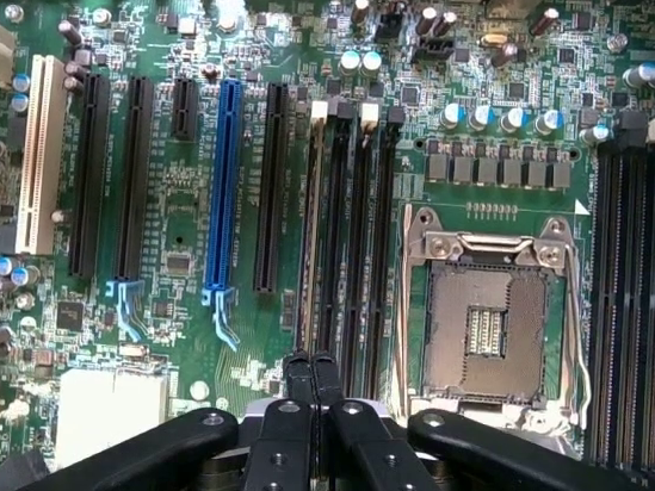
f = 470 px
Need depth of the empty processor socket from the camera.
(A) 0.389 metres
(B) 0.198 metres
B
Tell me how wide the empty processor socket is.
(A) 0.048 metres
(B) 0.143 metres
(C) 0.069 metres
(D) 0.099 metres
A
